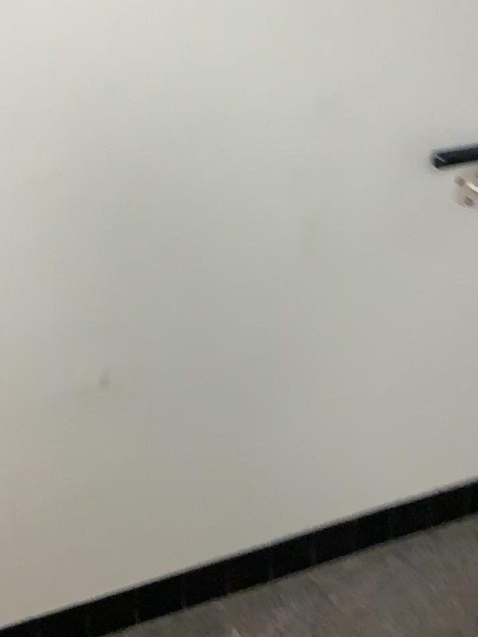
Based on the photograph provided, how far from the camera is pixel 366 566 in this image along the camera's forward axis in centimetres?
230

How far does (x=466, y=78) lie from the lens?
201 centimetres

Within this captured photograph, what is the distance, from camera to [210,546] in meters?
2.17

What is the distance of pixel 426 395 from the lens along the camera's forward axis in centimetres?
229

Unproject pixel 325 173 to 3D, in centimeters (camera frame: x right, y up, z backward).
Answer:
(16, 26, -195)

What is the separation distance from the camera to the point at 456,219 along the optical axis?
2.14 metres

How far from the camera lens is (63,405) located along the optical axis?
189 centimetres

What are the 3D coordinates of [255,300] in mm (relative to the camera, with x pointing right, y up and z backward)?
(30, 35, -1987)

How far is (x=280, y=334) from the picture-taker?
2.05 metres

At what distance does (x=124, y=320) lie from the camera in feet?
6.16

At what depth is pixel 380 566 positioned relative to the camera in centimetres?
230

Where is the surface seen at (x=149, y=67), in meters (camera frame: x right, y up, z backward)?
(-0.14, 0.40, -1.71)
